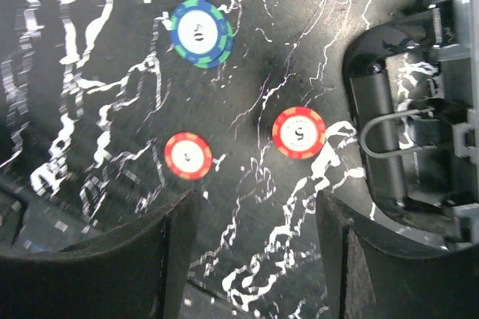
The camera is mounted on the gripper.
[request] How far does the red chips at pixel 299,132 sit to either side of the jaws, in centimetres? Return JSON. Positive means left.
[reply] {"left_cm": -3}
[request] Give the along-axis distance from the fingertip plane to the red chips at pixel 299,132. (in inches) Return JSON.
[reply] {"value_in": 3}
